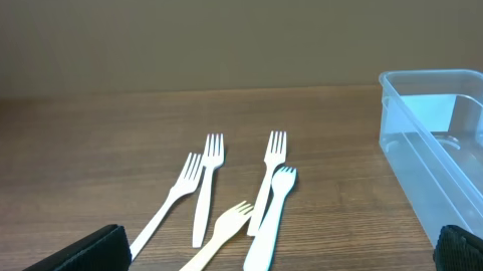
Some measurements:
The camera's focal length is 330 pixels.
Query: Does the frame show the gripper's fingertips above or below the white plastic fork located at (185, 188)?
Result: Below.
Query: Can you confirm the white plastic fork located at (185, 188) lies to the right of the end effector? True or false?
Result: False.
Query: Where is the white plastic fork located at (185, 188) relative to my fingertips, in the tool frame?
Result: Left by 11.5 cm, then down by 15.8 cm, then forward by 23.5 cm.
